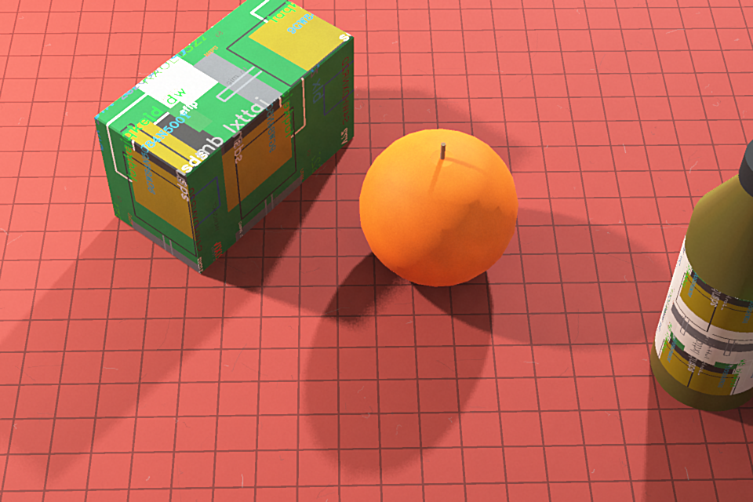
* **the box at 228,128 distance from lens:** 68.5 cm
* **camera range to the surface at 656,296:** 72.2 cm
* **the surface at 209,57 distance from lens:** 71.7 cm
